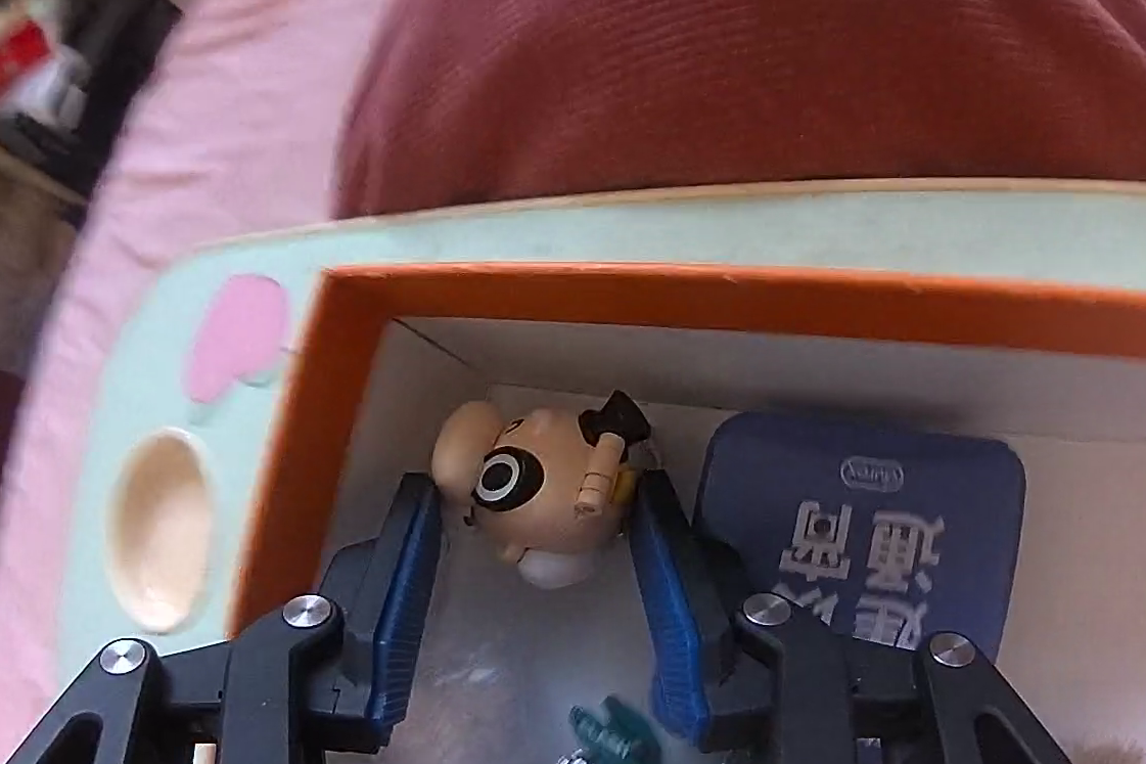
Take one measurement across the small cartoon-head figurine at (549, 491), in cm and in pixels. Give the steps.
Actual span ≈ 3.4 cm
Edge pixels: (447, 499), (633, 485)
Span in the image = √((633 − 447)² + (499 − 485)²) = 187 px
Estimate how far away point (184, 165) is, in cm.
64.4
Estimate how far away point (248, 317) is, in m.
0.22
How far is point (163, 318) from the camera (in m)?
0.25
